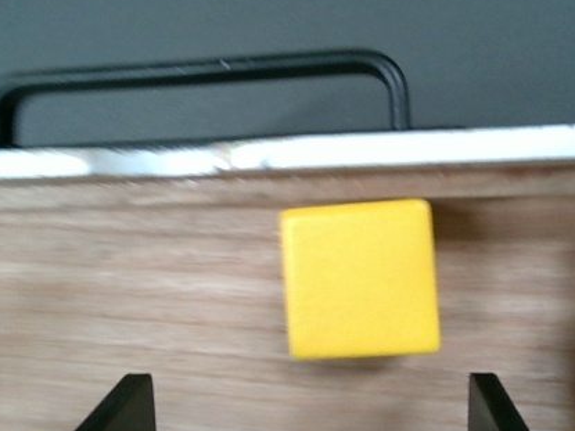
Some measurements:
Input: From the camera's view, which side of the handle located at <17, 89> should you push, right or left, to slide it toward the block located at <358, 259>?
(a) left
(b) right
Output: (a)
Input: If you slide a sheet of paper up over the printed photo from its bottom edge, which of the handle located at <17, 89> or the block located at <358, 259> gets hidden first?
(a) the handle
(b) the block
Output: (b)
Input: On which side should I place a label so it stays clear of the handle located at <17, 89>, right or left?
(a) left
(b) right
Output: (b)
